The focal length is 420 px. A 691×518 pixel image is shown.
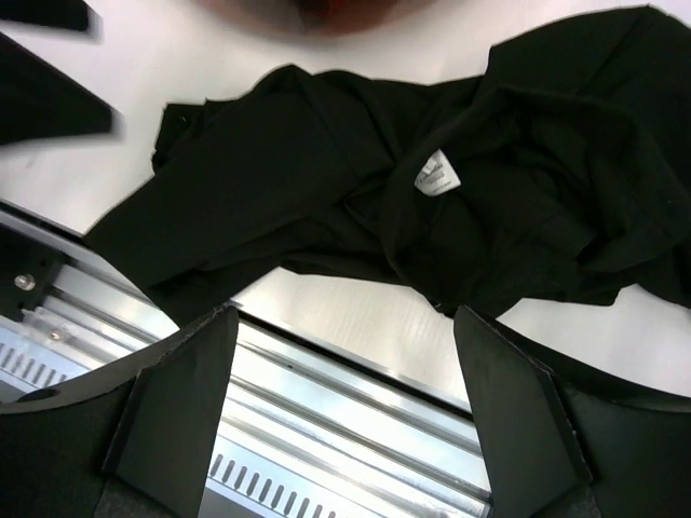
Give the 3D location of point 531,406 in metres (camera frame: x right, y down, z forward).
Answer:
(0.039, 0.030, 0.089)

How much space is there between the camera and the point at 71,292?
371 millimetres

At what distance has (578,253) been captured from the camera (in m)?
0.260

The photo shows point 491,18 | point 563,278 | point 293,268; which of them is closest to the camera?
point 563,278

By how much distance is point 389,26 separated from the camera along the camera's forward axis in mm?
392

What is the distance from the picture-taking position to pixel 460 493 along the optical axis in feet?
1.048

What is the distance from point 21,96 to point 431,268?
0.258 m

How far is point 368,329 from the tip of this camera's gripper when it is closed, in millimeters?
201

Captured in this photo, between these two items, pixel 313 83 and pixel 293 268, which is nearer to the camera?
pixel 313 83

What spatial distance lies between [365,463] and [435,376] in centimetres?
8.7

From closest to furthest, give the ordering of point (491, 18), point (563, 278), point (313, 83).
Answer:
point (563, 278), point (313, 83), point (491, 18)

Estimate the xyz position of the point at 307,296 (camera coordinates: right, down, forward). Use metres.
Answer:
(-0.036, 0.027, 0.354)

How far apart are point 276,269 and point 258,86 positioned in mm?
146

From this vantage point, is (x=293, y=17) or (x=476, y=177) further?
(x=293, y=17)

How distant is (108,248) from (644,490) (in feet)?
1.223

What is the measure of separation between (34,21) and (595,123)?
310mm

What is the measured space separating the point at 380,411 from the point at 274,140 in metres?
0.224

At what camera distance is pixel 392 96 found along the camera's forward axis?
0.348 metres

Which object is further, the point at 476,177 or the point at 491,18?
the point at 491,18

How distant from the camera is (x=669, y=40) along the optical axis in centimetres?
29.0

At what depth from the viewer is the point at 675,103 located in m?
0.284

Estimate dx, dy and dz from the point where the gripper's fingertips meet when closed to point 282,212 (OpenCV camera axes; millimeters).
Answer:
(-48, -58, 165)

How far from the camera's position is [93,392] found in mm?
77

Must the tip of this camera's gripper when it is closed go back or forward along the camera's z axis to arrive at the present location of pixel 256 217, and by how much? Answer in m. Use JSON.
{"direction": "forward", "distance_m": 0.167}

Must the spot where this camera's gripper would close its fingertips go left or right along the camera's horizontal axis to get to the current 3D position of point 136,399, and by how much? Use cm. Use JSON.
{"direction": "left", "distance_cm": 3.9}

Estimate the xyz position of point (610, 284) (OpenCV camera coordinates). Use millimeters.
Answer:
(199, 16, 320)

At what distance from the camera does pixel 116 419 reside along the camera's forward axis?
7.4cm
